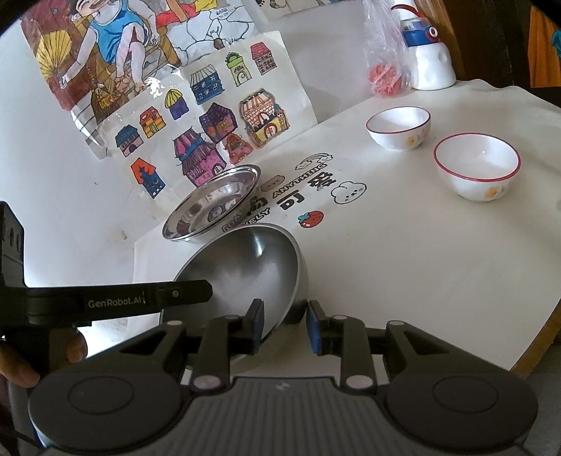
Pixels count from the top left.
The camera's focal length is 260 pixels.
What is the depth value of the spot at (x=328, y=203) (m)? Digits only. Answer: 0.293
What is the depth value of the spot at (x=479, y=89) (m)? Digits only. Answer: 0.328
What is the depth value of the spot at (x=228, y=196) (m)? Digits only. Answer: 0.403
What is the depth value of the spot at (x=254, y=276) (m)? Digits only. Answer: 0.198
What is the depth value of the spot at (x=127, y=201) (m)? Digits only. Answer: 0.444
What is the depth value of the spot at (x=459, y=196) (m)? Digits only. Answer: 0.207
